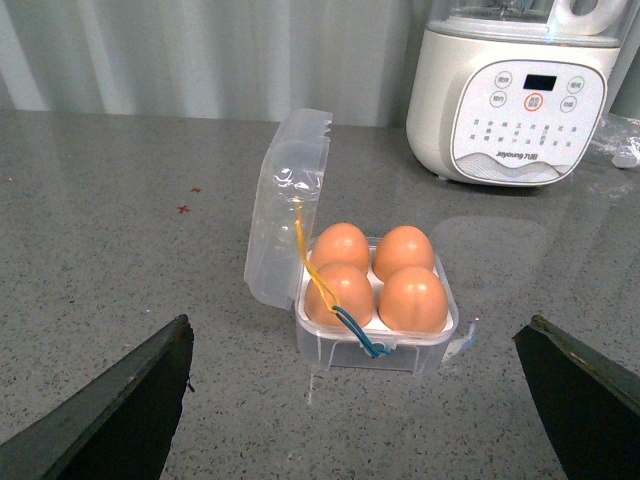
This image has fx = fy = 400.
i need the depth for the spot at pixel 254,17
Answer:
0.624 metres.
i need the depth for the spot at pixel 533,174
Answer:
0.455 metres.
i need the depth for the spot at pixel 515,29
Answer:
0.421 metres.
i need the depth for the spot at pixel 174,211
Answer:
0.411 metres.
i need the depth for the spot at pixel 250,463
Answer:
0.198 metres.
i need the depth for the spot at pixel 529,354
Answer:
0.096 metres.
